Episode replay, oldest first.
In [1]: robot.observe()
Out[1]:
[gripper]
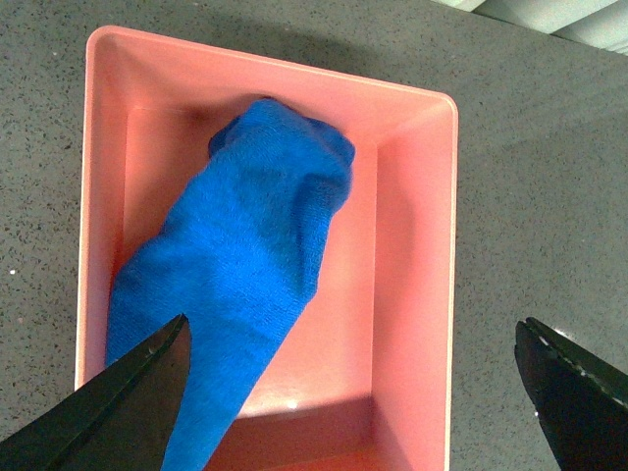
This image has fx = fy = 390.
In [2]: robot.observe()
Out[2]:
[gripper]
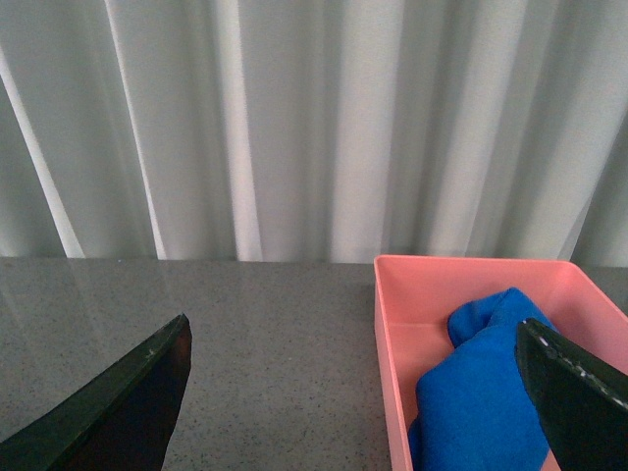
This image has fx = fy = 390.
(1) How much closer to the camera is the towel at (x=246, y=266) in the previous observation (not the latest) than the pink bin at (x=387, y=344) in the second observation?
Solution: 0.106 m
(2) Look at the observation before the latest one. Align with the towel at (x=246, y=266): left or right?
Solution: Left
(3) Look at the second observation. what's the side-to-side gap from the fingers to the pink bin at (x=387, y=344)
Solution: 0.059 m right
